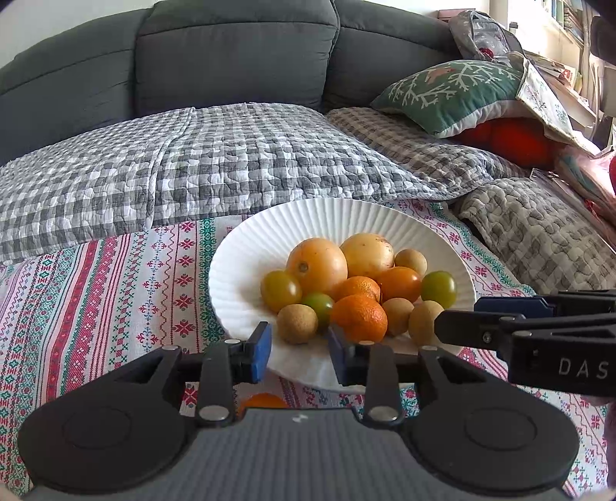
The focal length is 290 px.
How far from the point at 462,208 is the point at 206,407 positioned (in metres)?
0.40

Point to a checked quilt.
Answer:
(231,154)

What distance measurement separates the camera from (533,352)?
71mm

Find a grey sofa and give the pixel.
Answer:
(231, 58)

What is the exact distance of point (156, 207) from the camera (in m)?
0.30

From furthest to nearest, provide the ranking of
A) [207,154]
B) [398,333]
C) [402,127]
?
[402,127] > [207,154] > [398,333]

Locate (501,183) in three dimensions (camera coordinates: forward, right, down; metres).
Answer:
(0.334, 0.298, -0.118)

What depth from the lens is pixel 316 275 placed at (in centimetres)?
20.8

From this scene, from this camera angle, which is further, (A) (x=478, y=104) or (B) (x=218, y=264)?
(A) (x=478, y=104)

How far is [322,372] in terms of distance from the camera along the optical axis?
0.513 ft

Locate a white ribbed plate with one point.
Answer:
(270,247)

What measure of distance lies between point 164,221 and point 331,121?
0.57 meters

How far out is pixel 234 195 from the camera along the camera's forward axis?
32.3 cm

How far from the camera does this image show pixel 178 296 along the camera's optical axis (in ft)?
0.78

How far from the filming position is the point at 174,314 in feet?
0.73

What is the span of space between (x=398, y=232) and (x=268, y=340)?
0.19m

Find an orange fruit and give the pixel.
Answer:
(262,401)

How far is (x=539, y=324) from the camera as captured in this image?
0.08 m

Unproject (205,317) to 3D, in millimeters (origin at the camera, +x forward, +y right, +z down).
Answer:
(221, -76, 44)

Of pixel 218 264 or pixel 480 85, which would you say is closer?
pixel 218 264

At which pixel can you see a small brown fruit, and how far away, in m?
[297, 324], 0.177 m

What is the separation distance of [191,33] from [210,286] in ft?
2.61
